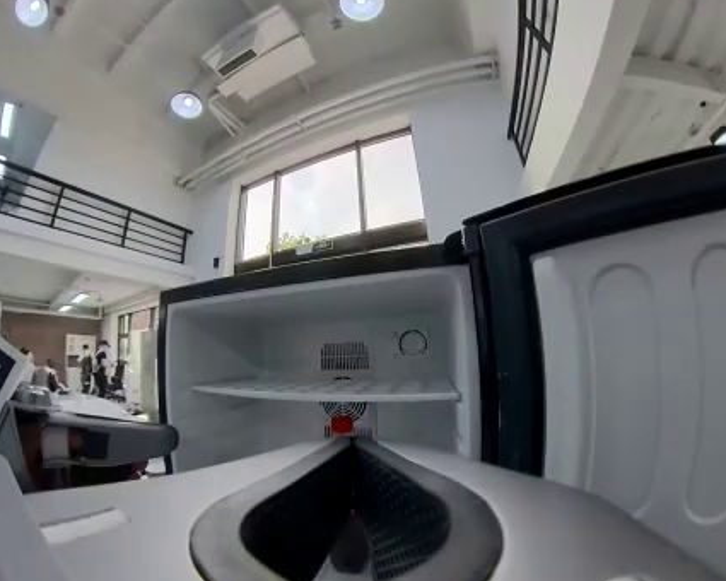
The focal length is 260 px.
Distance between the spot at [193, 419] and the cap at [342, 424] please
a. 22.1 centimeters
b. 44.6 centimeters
a
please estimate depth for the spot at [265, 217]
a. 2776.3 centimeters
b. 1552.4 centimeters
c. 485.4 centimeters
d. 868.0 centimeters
c
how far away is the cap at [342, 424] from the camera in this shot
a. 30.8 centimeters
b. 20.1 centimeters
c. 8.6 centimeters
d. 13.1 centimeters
a
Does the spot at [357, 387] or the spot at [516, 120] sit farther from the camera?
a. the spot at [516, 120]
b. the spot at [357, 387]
a
